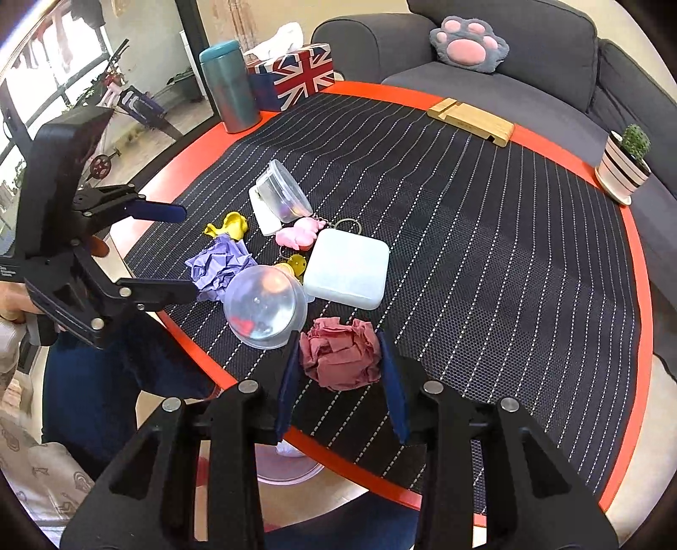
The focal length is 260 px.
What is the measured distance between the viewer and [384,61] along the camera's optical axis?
1.708ft

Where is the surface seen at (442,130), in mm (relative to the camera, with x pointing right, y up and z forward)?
(143, 204, 305)

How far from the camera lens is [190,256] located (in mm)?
230

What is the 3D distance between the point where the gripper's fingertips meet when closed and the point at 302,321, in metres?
0.048

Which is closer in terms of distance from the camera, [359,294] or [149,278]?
[359,294]

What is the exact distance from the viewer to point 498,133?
27.9 cm

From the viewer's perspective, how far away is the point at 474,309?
17.6 centimetres

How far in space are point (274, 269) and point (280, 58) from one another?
1.275ft

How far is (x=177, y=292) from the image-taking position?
13.6 centimetres

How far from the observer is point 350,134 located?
0.309 metres

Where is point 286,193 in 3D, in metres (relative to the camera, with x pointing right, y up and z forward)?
(-0.041, 0.064, 0.193)

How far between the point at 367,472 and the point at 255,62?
1.835 ft

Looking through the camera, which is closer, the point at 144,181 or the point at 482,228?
the point at 482,228

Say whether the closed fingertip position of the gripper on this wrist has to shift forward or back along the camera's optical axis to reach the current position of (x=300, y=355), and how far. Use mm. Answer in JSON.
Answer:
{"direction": "back", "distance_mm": 22}

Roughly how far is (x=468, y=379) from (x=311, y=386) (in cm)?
10.5

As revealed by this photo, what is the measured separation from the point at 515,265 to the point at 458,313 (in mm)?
76

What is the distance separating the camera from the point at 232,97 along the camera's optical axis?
30.7 centimetres

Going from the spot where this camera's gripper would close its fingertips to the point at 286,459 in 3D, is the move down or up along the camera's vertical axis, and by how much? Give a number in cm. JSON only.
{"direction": "down", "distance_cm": 35.8}

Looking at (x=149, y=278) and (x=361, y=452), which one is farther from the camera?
(x=149, y=278)

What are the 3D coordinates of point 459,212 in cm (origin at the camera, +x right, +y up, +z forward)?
(11.1, 5.9, 22.0)

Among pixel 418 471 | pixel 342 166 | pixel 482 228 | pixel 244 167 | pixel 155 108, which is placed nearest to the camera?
pixel 418 471

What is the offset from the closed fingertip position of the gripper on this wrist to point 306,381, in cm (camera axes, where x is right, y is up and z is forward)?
(-2.3, -3.3, 3.3)

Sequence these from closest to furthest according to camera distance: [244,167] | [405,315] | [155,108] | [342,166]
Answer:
[405,315] → [342,166] → [244,167] → [155,108]

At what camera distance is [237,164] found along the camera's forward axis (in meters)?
0.301

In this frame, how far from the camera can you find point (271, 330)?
6.30 inches

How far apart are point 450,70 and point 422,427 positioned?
93.2 cm

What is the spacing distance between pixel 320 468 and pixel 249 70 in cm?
65.9
